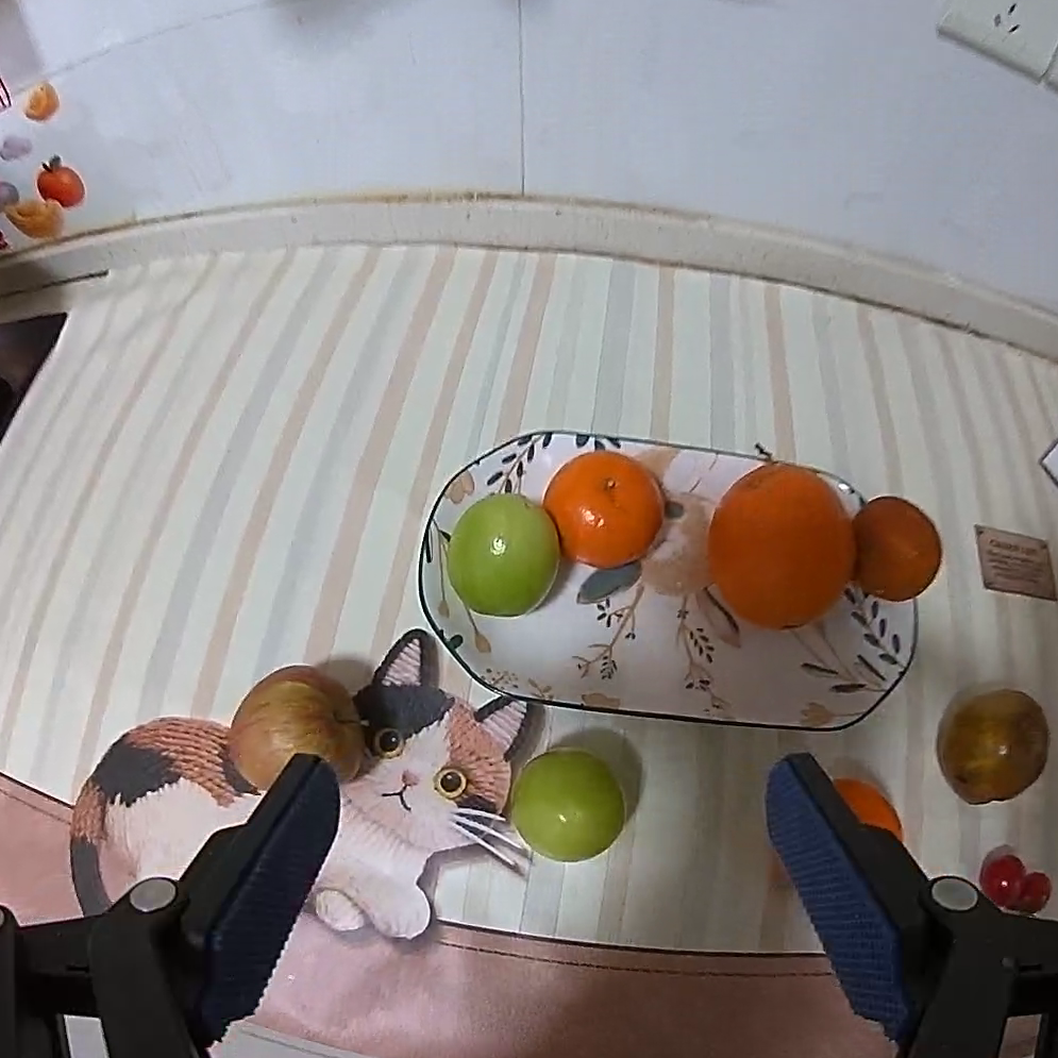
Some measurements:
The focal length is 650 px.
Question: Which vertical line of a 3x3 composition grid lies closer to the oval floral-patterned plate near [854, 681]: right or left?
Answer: right

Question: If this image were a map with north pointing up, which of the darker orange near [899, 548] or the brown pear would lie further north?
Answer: the darker orange

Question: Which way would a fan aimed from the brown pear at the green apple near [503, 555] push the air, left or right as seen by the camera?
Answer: left

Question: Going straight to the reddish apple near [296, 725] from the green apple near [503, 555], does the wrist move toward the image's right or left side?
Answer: left

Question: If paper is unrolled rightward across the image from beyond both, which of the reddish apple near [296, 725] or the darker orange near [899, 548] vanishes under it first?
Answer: the reddish apple

